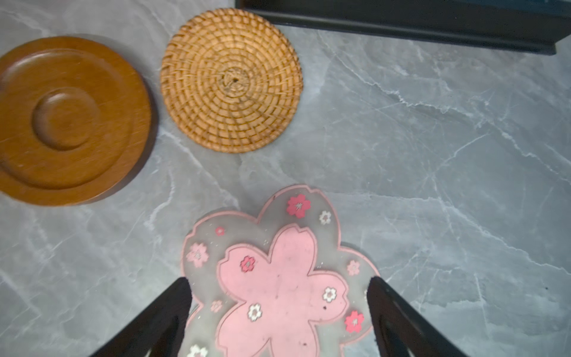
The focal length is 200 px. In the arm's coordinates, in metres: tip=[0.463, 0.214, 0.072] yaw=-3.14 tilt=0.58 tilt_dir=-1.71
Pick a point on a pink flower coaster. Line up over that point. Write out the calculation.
Pink flower coaster: pixel (278, 281)
Spot straight below the gripper: (269, 253)
Offset right in the picture ≈ 0.007 m
Offset up in the picture ≈ -0.019 m
Picture right, in the arm's axes = (cos(yaw), sin(yaw)) = (cos(-3.14), sin(-3.14)) = (-1.000, -0.002)
Picture up, in the arm's axes = (-sin(yaw), cos(yaw)) = (0.002, -1.000)
Move = offset right · picture right + offset up · picture up = 0.007 · (-1.000, -0.002) + (-0.019) · (0.002, -1.000) = (-0.007, 0.019) m
Target = tip + move = (0.463, 0.214) + (-0.007, 0.019) = (0.456, 0.233) m
Distance to move = √((-0.007)² + 0.019²) = 0.02025 m
Already lined up (within 0.02 m)? 0.02025 ≥ 0.02, so no
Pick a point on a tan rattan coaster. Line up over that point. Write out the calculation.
Tan rattan coaster: pixel (233, 81)
Spot straight below the gripper: (269, 253)
Offset right in the picture ≈ -0.029 m
Offset up in the picture ≈ 0.124 m
Picture right, in the arm's axes = (cos(yaw), sin(yaw)) = (cos(-3.14), sin(-3.14)) = (-1.000, -0.002)
Picture up, in the arm's axes = (-sin(yaw), cos(yaw)) = (0.002, -1.000)
Move = offset right · picture right + offset up · picture up = -0.029 · (-1.000, -0.002) + 0.124 · (0.002, -1.000) = (0.029, -0.124) m
Target = tip + move = (0.463, 0.214) + (0.029, -0.124) = (0.492, 0.090) m
Distance to move = √(0.029² + (-0.124)²) = 0.127 m
Already lined up (within 0.02 m)? 0.127 ≥ 0.02, so no
